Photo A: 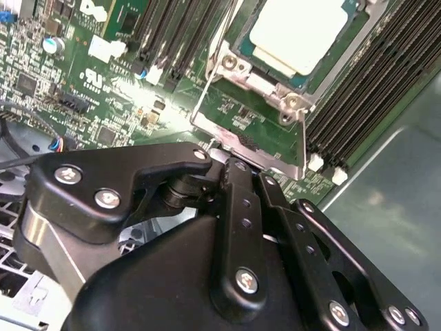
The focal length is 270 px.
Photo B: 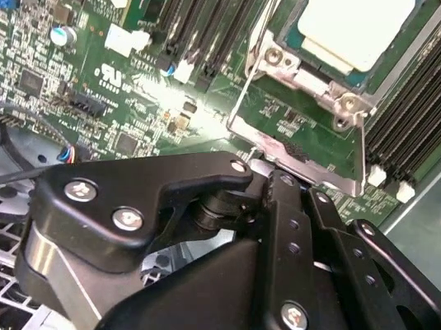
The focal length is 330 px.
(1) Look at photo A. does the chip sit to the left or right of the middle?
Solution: Left.
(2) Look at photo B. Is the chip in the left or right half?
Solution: Left.
